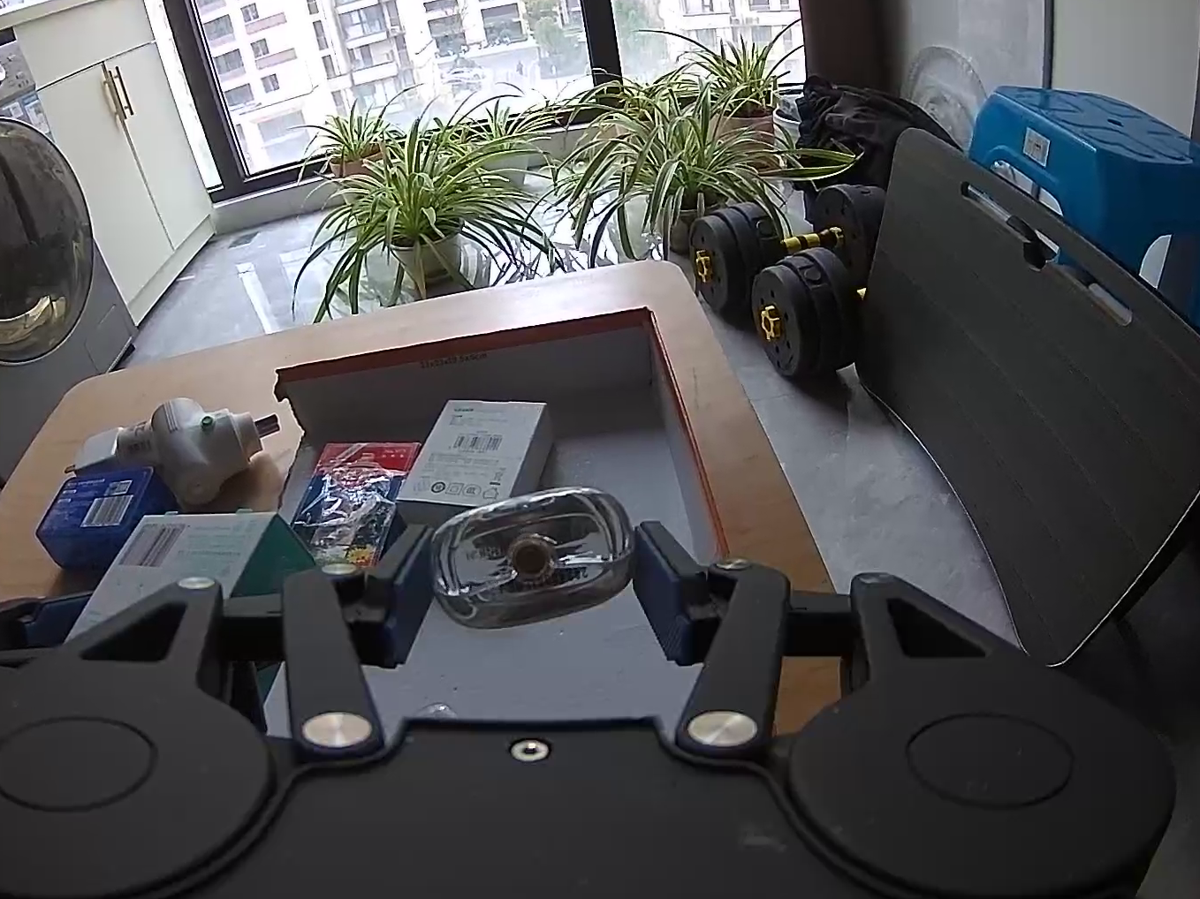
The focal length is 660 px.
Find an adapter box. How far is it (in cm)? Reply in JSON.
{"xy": [483, 454], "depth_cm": 32.3}
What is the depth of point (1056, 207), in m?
0.500
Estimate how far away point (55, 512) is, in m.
0.338
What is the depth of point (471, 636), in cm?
27.1
